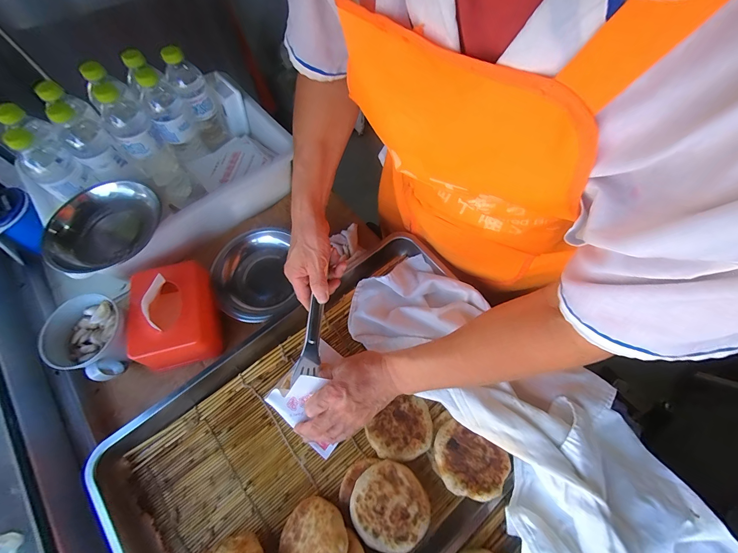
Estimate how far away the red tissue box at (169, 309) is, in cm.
49.4
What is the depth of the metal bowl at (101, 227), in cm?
47.0
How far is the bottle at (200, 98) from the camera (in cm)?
56.6
